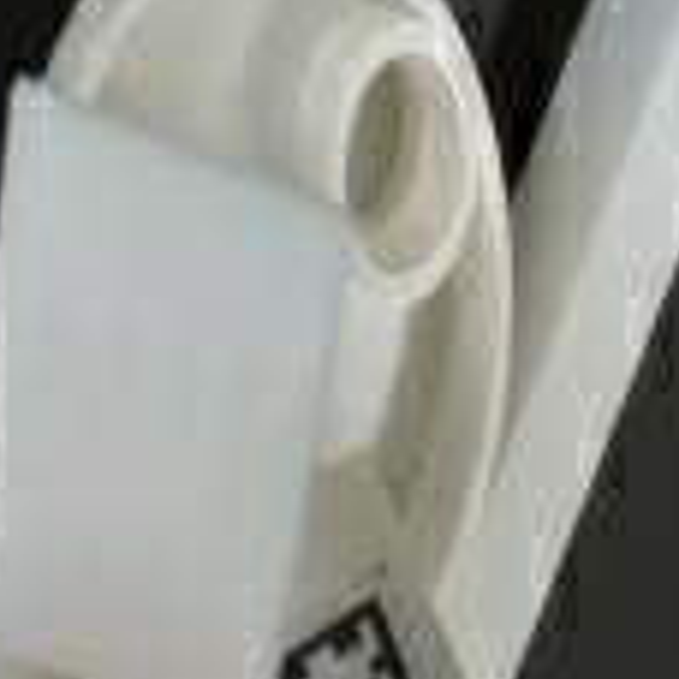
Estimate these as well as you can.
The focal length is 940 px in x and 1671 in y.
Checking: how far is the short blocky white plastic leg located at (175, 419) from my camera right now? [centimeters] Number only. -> 9.6
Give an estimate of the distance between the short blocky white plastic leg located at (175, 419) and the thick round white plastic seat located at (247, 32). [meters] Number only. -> 0.099
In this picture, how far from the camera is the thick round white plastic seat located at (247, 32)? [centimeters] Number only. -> 18.7
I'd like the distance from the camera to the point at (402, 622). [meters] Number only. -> 0.169
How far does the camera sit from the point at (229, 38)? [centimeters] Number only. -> 18.6
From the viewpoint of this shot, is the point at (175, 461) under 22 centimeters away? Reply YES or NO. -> YES.
